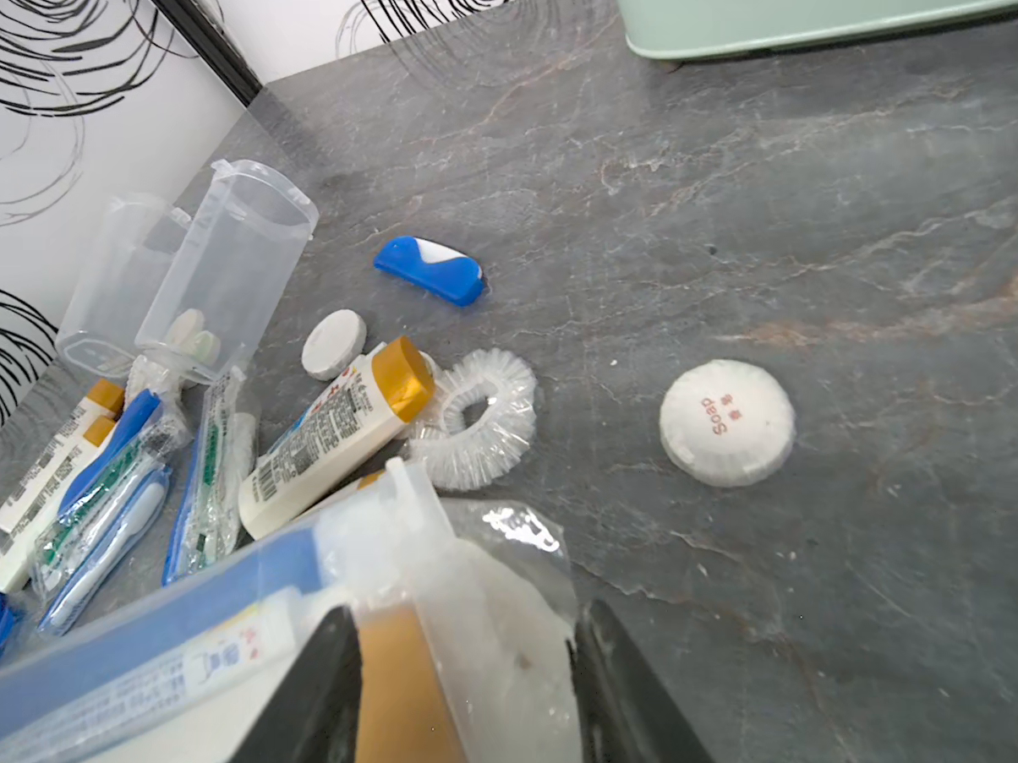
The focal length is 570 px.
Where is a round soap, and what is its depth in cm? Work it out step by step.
Pixel: (727, 408)
Endpoints: (727, 360), (727, 486)
Size in the image = 486 − 360 = 126 px
True size ≈ 4.4 cm
Distance from the camera = focal length × true size / size in the image = 570 × 4.4 / 126 = 19.9 cm
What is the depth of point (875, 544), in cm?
17.3
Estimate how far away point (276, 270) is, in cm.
42.4
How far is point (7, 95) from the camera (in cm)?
63.7
